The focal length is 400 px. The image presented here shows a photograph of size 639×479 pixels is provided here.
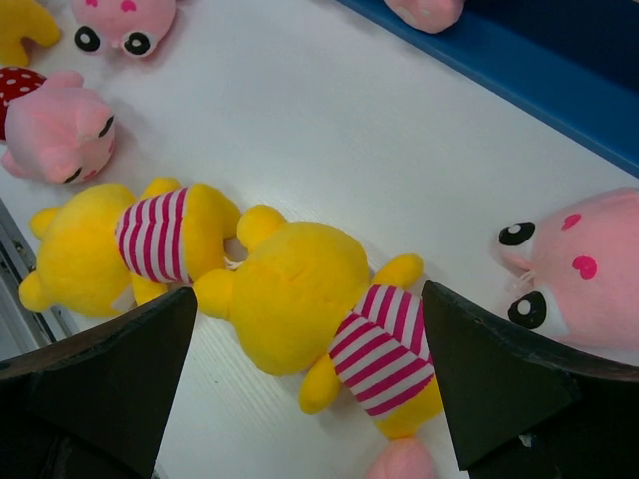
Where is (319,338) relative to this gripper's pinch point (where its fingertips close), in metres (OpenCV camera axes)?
(0.003, 0.046, 0.117)

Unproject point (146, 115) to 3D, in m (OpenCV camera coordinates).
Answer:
(-0.208, -0.151, 0.464)

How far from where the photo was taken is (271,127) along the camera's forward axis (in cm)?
41.9

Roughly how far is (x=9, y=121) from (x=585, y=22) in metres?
0.559

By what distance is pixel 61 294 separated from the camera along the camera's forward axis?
1.069 feet

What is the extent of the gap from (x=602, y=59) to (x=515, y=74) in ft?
0.239

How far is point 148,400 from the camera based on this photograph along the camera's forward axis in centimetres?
10.9

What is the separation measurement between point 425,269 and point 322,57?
0.872 ft

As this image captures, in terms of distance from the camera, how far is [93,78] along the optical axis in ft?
1.658

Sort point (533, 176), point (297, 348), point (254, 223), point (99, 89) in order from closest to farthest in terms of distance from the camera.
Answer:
1. point (297, 348)
2. point (254, 223)
3. point (533, 176)
4. point (99, 89)

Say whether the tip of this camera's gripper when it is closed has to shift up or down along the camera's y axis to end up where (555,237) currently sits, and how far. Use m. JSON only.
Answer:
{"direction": "up", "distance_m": 0.023}

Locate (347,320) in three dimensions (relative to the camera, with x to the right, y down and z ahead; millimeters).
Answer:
(17, 52, 262)

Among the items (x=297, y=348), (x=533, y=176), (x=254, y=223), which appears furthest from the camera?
(x=533, y=176)

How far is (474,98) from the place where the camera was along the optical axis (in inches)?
14.92

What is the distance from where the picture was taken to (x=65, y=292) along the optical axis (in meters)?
0.324

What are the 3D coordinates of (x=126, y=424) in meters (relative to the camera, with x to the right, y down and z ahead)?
(-0.048, 0.045, 0.097)

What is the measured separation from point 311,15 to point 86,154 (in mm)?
296

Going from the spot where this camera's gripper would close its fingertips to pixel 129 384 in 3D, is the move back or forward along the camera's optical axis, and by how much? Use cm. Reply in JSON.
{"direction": "back", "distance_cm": 5.1}

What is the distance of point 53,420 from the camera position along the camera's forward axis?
7.1cm

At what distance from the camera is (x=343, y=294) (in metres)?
0.267

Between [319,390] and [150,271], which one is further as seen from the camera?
[150,271]

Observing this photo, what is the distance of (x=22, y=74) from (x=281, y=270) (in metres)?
0.401

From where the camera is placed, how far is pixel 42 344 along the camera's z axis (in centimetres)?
38.8

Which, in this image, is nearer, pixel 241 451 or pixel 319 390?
pixel 319 390

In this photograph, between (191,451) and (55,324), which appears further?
(55,324)

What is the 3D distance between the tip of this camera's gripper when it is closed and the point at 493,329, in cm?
7.2

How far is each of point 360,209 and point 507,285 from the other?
0.140 metres
